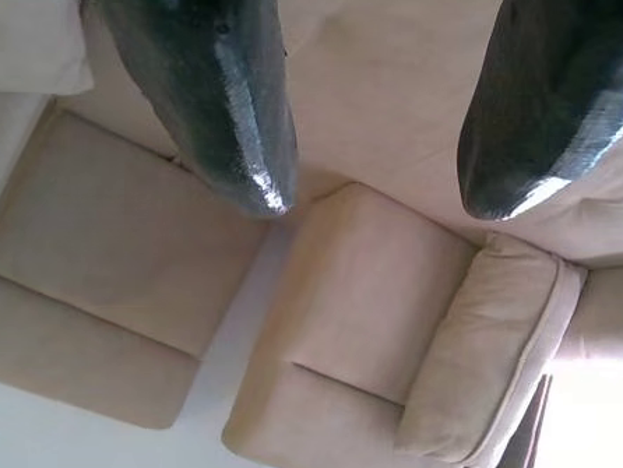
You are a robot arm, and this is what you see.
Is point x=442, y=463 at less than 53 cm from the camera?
No.

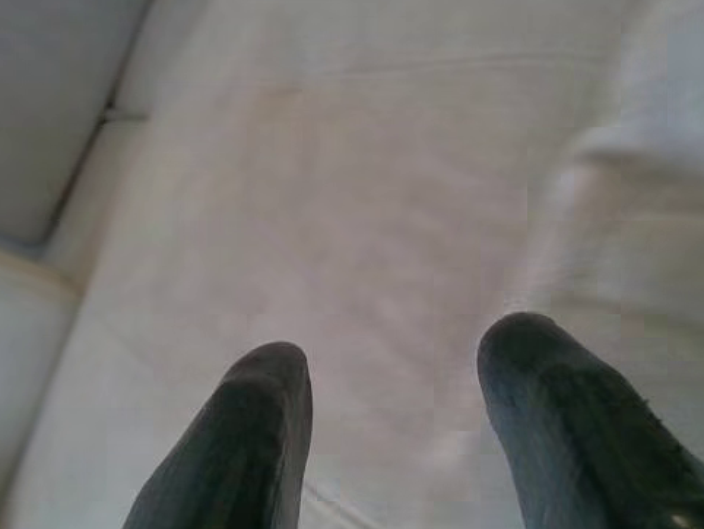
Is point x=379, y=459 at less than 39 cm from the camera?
Yes.

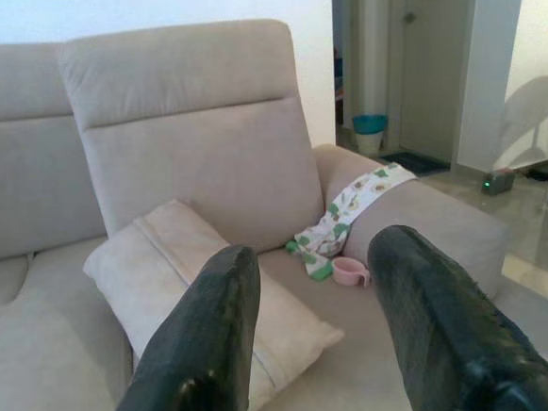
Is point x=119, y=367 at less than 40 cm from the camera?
No.

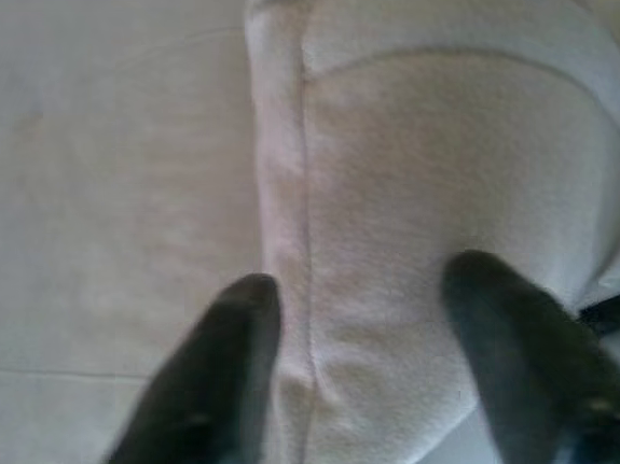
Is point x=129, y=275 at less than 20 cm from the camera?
No.

